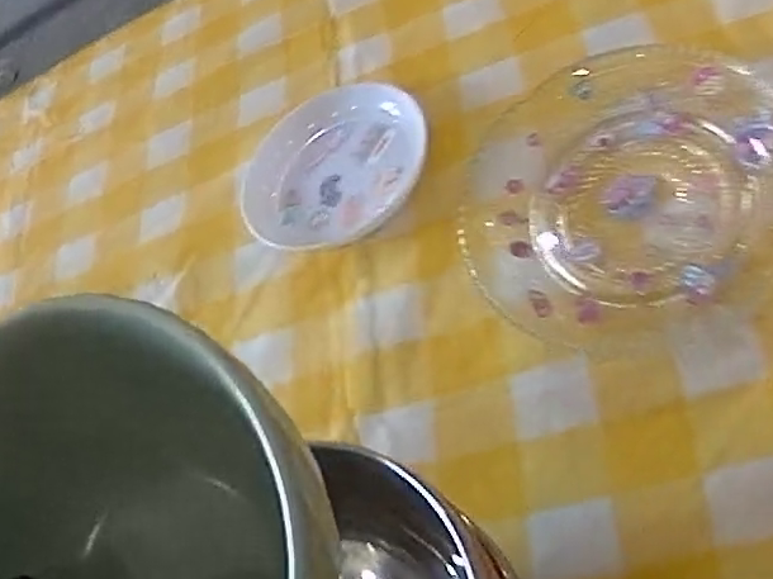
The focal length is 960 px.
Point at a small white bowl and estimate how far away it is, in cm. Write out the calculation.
Position in the image: (333, 171)
Edges: (243, 215), (425, 123)
Apparent size = √((425 − 243)² + (215 − 123)²) = 204 px
Actual size ≈ 9.5 cm
Distance from the camera = focal length × actual size / apparent size = 960 × 9.5 / 204 = 44.7 cm
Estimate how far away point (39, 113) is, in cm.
61.6
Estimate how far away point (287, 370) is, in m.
0.404
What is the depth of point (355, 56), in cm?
46.7
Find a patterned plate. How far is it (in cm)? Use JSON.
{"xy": [650, 188], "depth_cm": 34.1}
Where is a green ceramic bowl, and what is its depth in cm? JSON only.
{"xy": [86, 445], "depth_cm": 16.4}
